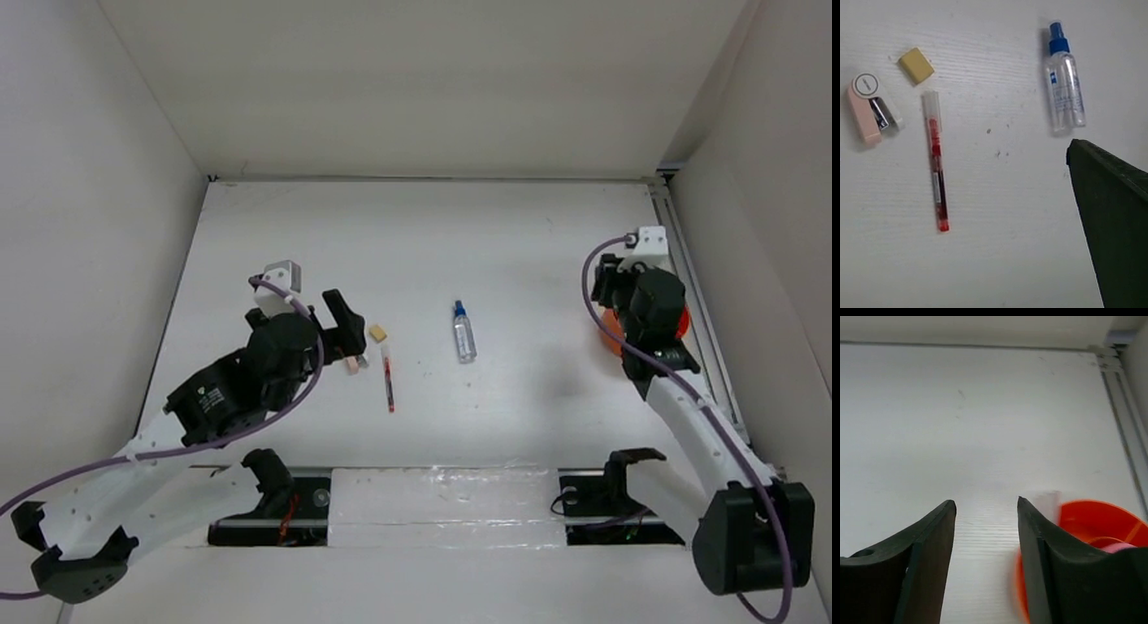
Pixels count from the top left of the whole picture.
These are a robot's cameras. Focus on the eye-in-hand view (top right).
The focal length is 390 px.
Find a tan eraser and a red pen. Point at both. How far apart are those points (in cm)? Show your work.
Tan eraser: at (916, 67), depth ≈ 39.5 cm
Red pen: at (934, 174), depth ≈ 38.8 cm
Difference in the image plane ≈ 10.9 cm
Depth difference = 39.5 - 38.8 = 0.7 cm
Straight-line distance = sqrt(difference in the image plane^2 + depth difference^2) = sqrt(10.9^2 + 0.7^2) = 10.9 cm
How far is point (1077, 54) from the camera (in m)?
0.49
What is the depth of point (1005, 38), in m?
0.45
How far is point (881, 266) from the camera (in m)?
0.36
